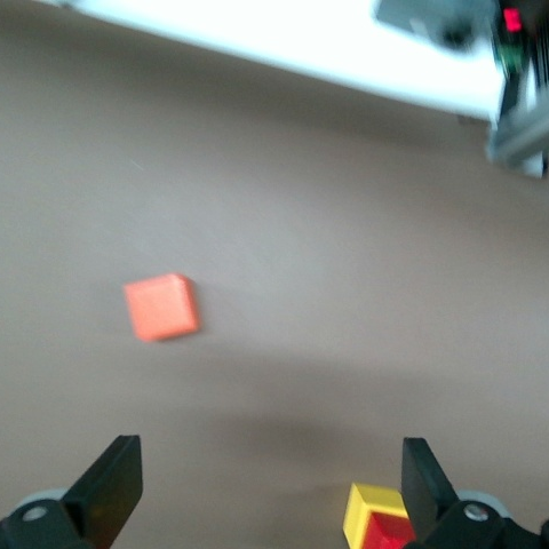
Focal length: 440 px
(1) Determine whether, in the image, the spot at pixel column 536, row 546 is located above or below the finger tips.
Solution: In the image, the spot at pixel column 536, row 546 is below the finger tips.
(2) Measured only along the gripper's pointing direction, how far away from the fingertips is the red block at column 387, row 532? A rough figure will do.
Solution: That'd be 20 cm.
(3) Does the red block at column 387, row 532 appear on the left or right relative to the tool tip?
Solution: Should be right.
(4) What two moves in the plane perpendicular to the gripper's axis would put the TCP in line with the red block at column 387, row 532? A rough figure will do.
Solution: You'd move 8 cm to the right and 17 cm down.
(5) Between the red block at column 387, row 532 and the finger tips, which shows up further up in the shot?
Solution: The finger tips are further up in the shot.
